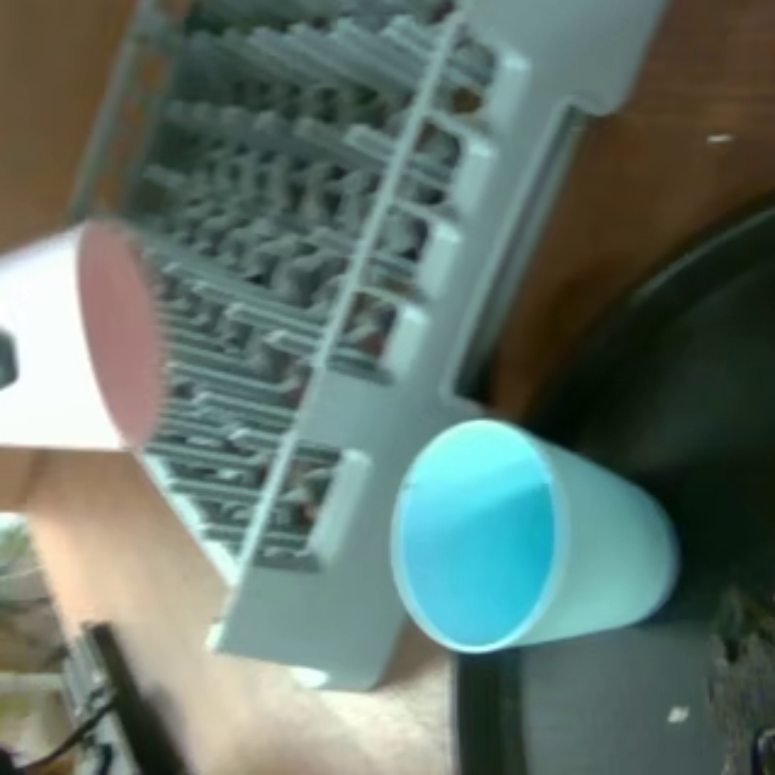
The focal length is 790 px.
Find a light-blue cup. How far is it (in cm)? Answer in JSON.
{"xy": [535, 542], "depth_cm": 30.6}
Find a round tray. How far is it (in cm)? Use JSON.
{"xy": [686, 399], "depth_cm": 30.8}
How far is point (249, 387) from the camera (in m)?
0.54
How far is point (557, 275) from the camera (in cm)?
38.0
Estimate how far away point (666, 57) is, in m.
0.36
